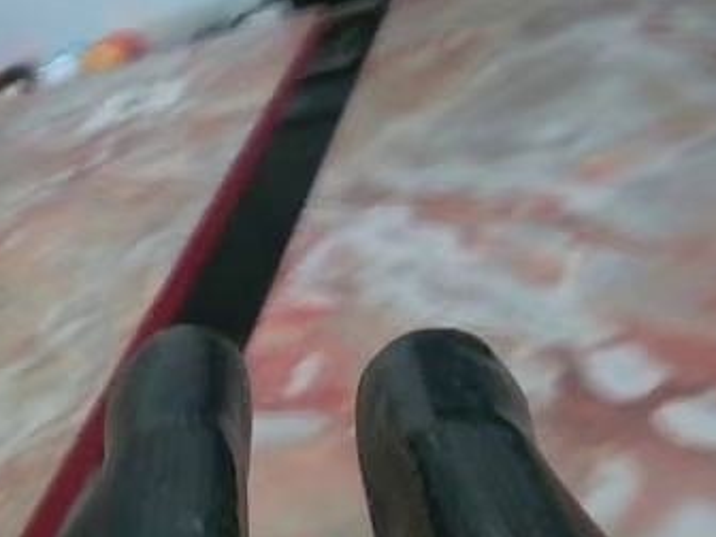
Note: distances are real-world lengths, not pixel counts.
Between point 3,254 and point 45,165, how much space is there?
0.179m

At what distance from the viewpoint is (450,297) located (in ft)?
1.118

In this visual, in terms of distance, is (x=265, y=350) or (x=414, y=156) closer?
(x=265, y=350)

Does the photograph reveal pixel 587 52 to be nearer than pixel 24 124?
Yes

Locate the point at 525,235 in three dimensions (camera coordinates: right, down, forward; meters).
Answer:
(0.068, -0.013, 0.367)

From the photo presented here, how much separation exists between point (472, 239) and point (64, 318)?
0.215 meters

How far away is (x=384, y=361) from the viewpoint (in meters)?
0.106

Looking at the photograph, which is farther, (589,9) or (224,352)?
(589,9)

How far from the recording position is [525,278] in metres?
0.339

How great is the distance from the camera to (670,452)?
244 millimetres

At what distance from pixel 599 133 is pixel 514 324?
0.526 feet

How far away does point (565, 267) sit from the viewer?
1.108 ft

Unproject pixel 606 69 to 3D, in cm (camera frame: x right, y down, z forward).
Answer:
(13.6, -11.0, 50.7)

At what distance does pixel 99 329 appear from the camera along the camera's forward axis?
16.36 inches

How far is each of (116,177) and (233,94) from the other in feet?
0.496

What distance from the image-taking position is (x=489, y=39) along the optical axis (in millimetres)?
619

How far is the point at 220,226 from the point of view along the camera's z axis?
524 mm

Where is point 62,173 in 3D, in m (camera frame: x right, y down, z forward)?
(-0.239, -0.077, 0.673)

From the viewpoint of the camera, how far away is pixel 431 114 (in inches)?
20.41

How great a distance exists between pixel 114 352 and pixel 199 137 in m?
0.292

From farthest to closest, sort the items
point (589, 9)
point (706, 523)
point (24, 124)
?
1. point (24, 124)
2. point (589, 9)
3. point (706, 523)

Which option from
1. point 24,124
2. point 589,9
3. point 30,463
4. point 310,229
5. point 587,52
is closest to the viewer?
point 30,463

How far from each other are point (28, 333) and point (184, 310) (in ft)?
0.275
